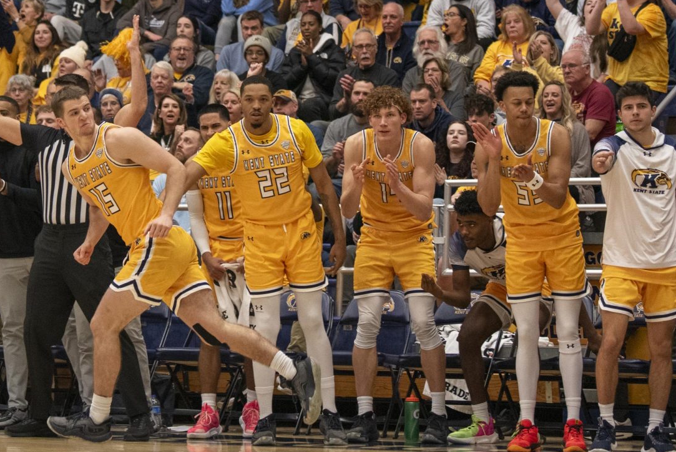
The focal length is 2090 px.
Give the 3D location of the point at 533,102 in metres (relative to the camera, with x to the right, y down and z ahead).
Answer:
(1.27, -0.80, 13.60)

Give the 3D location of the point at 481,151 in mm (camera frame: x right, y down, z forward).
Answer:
(950, -491, 13849)

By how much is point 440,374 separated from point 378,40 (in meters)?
8.68

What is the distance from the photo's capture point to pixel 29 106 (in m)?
22.8

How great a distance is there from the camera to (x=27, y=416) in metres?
15.5

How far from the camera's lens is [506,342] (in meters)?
16.1

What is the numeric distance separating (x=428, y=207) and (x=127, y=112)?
87.5 inches

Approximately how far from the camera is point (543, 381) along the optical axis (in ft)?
53.3

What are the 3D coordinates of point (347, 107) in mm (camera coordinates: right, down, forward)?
(93, -1184, 20897)

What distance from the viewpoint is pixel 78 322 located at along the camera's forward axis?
51.3 ft

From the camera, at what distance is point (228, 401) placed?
16663mm

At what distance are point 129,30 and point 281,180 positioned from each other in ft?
33.5

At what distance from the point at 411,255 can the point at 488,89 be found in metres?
5.32

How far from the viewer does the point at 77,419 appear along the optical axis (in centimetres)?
1322

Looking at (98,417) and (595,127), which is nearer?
(98,417)

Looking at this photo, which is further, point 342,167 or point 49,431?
point 342,167

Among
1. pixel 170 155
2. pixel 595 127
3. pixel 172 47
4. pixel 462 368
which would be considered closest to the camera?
pixel 170 155

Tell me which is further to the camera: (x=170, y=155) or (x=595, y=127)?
(x=595, y=127)

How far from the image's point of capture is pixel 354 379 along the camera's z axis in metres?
17.4

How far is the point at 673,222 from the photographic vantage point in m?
13.4

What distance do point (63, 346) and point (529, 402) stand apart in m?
4.85

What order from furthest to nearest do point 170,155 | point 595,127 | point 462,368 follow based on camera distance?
point 595,127, point 462,368, point 170,155

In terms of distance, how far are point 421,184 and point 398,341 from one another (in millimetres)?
3029
